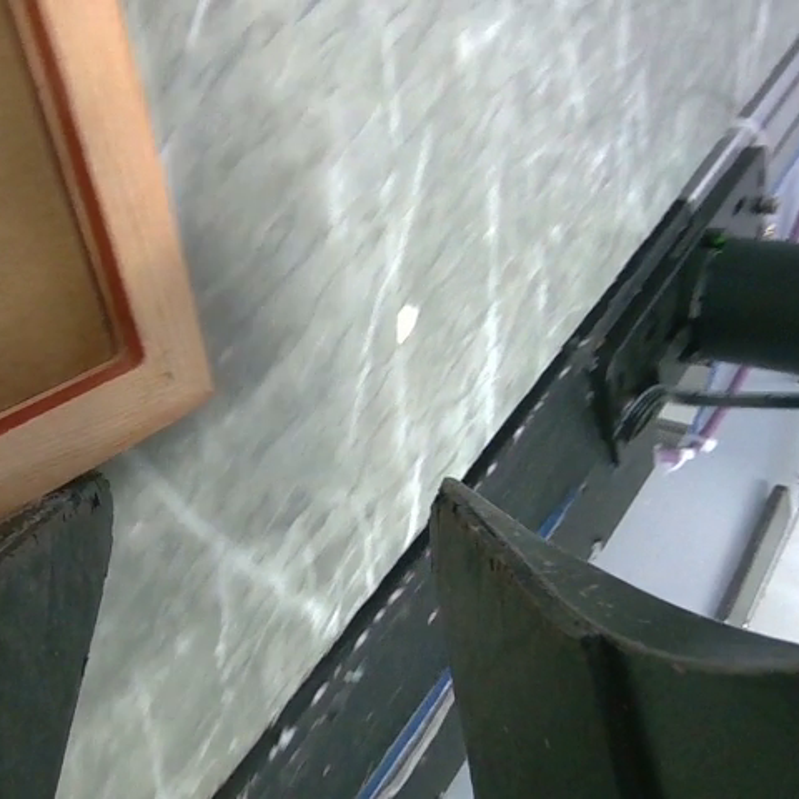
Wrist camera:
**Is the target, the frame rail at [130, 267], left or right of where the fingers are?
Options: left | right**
left

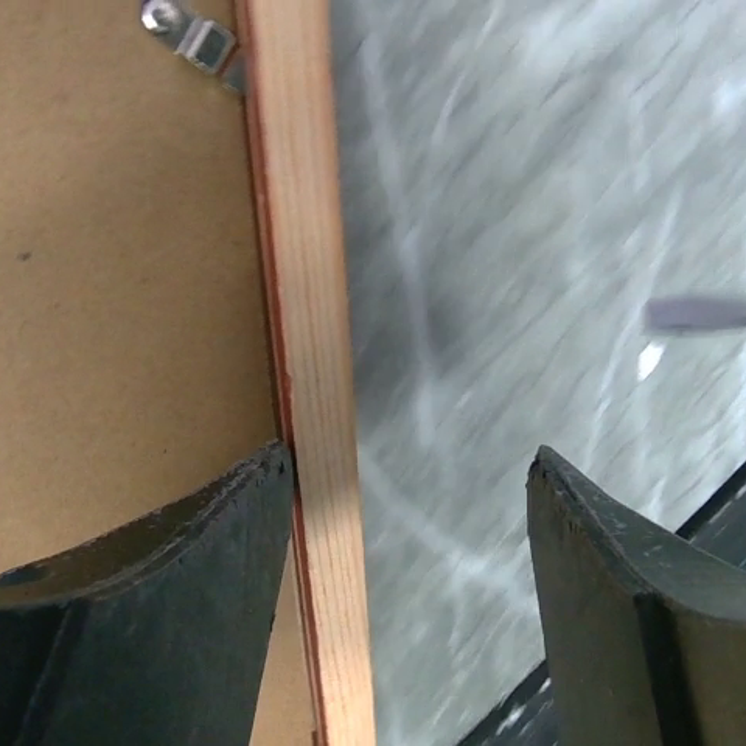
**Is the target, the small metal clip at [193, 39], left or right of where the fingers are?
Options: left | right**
left

